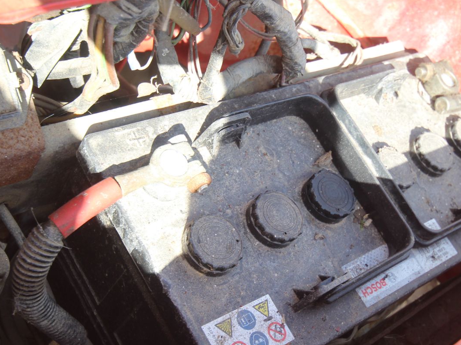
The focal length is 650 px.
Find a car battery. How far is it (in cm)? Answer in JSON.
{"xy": [280, 229], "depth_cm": 48.2}
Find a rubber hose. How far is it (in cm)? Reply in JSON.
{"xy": [54, 313], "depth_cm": 45.0}
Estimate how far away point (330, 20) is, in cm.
75.2
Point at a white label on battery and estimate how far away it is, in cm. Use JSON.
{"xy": [406, 271], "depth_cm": 53.8}
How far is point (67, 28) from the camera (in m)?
0.44
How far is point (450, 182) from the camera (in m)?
0.61
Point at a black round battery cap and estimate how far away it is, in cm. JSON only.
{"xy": [212, 244], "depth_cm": 45.1}
